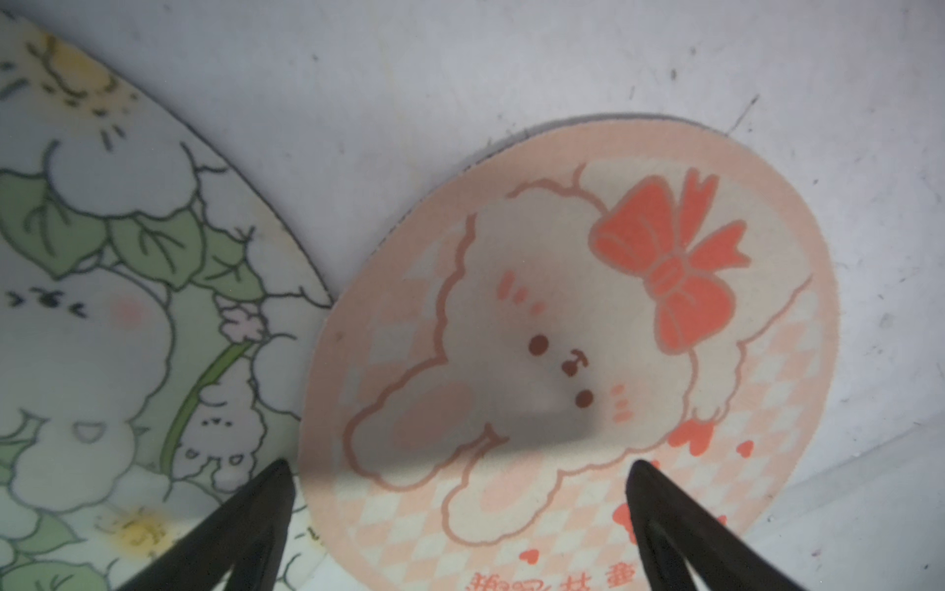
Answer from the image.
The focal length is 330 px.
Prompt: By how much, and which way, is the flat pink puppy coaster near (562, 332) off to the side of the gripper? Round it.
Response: right 3 centimetres

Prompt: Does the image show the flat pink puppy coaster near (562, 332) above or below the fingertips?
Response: above

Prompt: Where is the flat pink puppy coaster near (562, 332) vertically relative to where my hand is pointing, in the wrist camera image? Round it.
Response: up 4 centimetres

